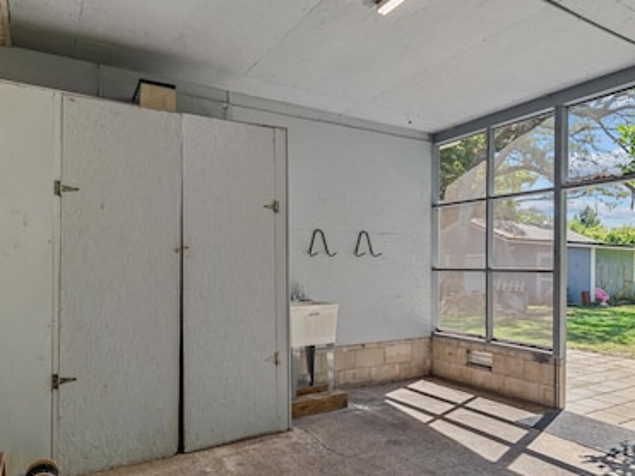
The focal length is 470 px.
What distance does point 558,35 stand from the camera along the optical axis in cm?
345

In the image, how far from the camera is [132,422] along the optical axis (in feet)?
11.0

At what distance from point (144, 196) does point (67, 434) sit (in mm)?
1639

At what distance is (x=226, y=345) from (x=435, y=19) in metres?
2.83

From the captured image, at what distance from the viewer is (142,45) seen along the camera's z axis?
3.87m

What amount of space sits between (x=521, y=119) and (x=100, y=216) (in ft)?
13.8

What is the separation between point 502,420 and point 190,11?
4.13m

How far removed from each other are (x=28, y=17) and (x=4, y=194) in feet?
4.26

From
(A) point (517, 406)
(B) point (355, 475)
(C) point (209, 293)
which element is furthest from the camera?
(A) point (517, 406)

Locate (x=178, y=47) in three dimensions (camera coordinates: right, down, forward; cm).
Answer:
(-107, -149, 388)

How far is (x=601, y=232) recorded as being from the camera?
4908mm

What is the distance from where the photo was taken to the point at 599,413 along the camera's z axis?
4.22 meters

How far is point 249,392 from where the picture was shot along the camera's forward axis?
376 cm

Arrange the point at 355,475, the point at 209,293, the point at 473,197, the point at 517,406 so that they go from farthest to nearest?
the point at 473,197 → the point at 517,406 → the point at 209,293 → the point at 355,475

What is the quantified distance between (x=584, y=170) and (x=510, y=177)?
84 centimetres

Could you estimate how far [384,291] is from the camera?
5.63 m

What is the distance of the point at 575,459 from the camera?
10.5 ft

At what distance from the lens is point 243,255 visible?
12.5 ft

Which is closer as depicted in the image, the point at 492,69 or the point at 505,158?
the point at 492,69

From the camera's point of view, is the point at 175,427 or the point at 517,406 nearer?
the point at 175,427

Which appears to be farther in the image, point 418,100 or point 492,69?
point 418,100

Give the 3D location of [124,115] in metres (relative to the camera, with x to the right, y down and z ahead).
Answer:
(-1.33, -0.85, 3.45)

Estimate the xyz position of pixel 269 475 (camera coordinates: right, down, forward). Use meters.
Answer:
(-0.31, 1.58, 3.12)
